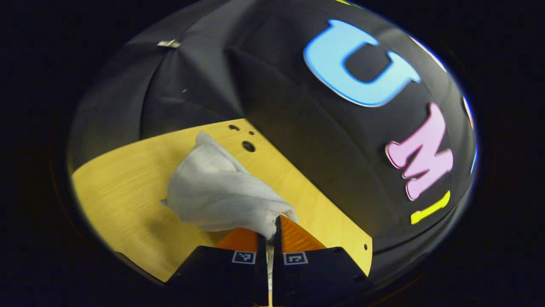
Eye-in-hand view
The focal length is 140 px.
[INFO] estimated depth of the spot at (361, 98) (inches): 10.4
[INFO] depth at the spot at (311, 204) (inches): 18.1
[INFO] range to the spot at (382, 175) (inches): 13.7
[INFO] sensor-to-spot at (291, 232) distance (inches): 3.8
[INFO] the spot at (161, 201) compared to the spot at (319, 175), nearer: spot at (161, 201)
